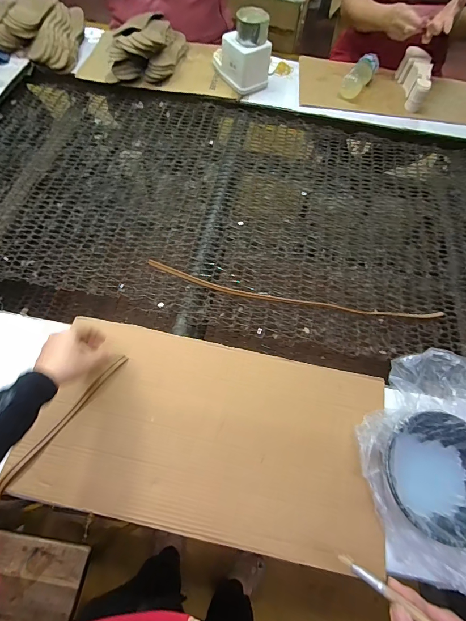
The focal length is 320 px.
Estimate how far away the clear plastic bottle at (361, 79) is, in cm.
95.7
